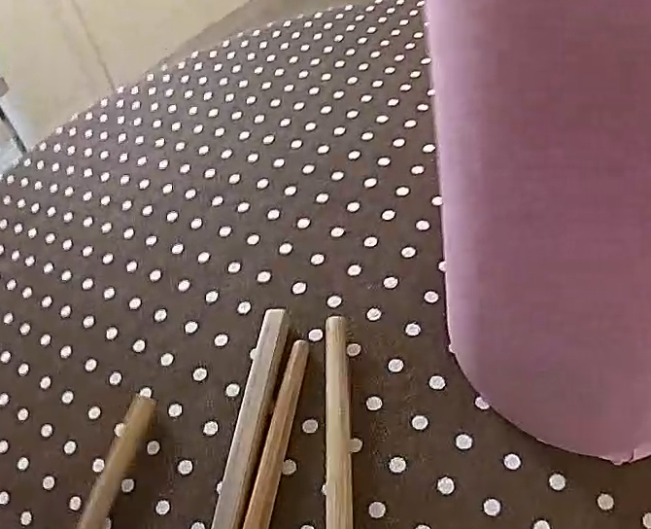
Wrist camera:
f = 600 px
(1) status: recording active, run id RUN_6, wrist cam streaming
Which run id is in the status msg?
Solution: Run id is RUN_6
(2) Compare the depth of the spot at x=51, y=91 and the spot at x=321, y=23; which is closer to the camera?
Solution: spot at x=321, y=23
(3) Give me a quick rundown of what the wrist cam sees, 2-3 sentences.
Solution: A table with a brown, white-dotted covering fills most of the view. Four thin wooden sticks come in from the bottom edge, and a big smooth pink object takes up the right side. A plain beige surface shows at the top left.
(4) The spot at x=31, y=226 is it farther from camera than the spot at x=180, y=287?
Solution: Yep.
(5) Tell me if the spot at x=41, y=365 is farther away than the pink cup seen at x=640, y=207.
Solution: Yep.
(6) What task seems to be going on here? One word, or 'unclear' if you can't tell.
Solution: Unclear
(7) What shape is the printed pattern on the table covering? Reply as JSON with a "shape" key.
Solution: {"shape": "round dots"}
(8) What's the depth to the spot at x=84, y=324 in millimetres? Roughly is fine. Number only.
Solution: 168
